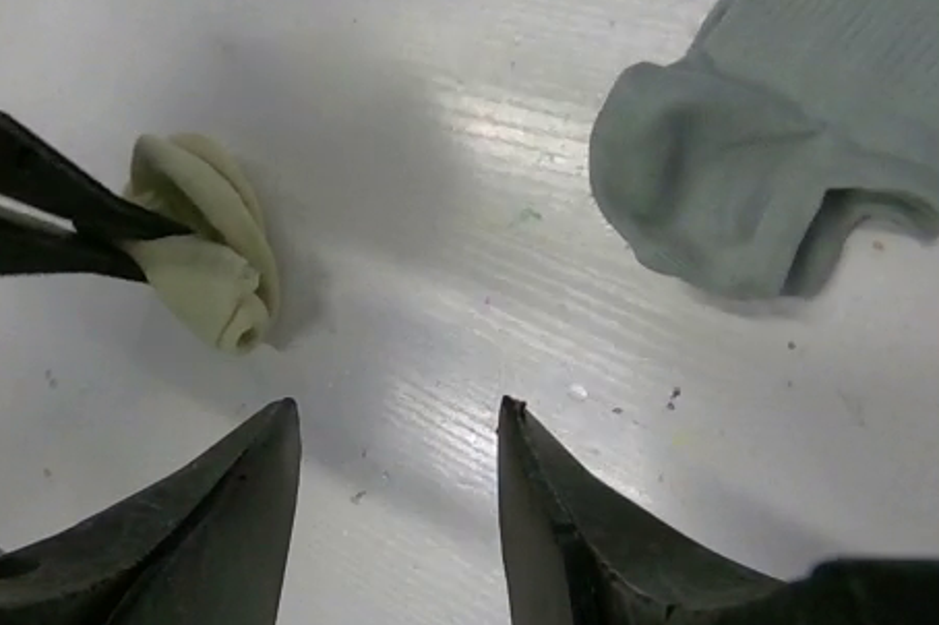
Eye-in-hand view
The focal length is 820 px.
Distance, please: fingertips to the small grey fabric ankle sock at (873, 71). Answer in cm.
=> 14.9cm
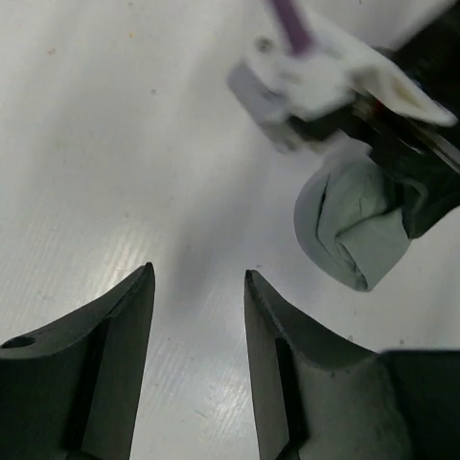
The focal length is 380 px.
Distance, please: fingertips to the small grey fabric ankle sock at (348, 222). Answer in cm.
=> 15.9cm
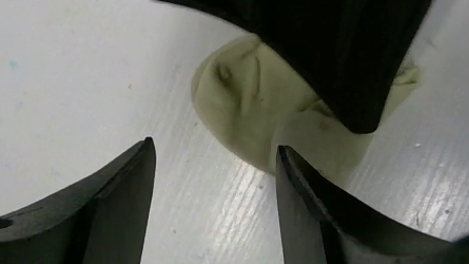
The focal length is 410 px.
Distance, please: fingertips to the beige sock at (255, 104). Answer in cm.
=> 7.1cm
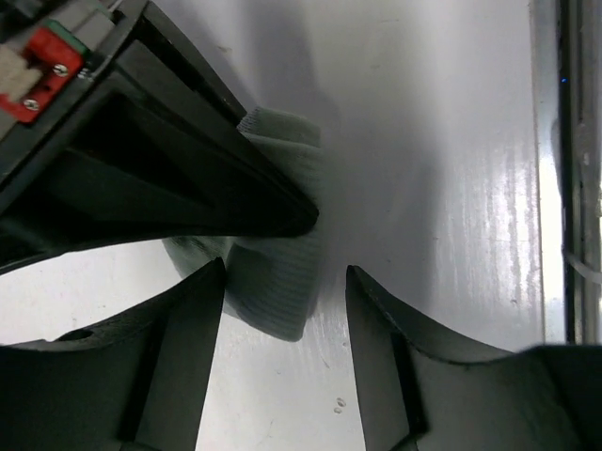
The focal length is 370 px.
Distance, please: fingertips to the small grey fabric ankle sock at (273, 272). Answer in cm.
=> 0.7cm
